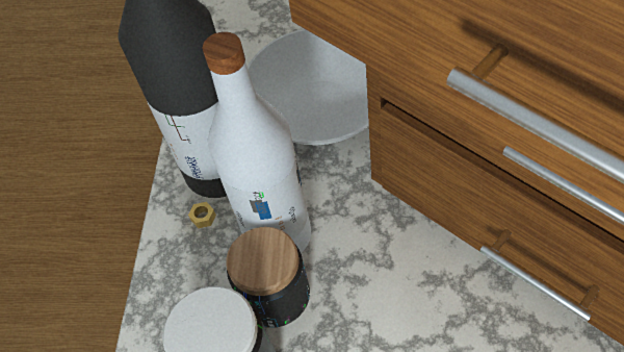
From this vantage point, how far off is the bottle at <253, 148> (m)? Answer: 0.589 m
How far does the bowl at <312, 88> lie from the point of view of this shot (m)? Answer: 0.887 m
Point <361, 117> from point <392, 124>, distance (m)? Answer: 0.189 m
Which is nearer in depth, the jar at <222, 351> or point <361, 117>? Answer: The jar at <222, 351>
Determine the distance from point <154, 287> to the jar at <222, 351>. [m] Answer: 0.218 m
